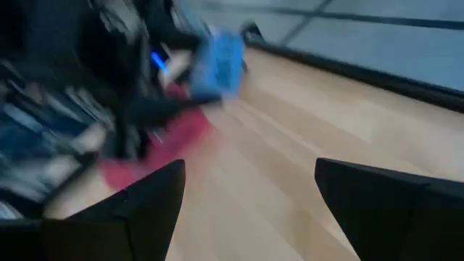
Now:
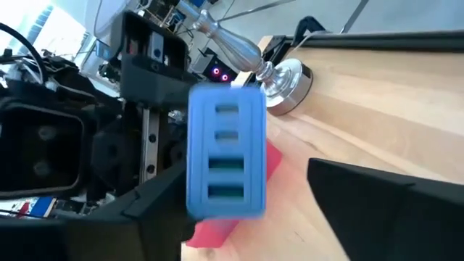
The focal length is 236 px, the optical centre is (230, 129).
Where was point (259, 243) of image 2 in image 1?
hidden
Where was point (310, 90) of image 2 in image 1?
[242, 79]
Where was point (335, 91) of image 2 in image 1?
[260, 83]
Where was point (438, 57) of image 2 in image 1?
[326, 75]
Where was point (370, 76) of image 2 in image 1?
[286, 78]
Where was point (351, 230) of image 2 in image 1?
on the gripper
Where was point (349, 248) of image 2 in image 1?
on the gripper
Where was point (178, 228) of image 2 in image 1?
on the gripper
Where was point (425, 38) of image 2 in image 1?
[323, 60]
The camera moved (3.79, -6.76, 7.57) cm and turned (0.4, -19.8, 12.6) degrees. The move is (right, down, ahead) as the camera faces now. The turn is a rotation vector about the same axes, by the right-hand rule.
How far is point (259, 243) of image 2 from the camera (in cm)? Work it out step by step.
In image 1: hidden, so can't triangulate
Depth by eye ≈ 39.7 cm
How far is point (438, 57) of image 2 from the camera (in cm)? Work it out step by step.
In image 1: (326, 75)
Lens distortion: small
Without the rotation = (326, 75) rotated by (-0.4, 19.8, -12.6) degrees = (422, 30)
Disparity in y = 30 − 57 = -27 px
Pixels from centre = 30 − 129 = -99 px
Depth = (focal length × move down − pixels from centre × move ahead) ÷ disparity = (236 × (-6.76) − (-99) × 7.57) ÷ (-27) = (-1595.36 − (-749.43)) ÷ (-27) = -845.93 ÷ (-27) = 31.3 cm
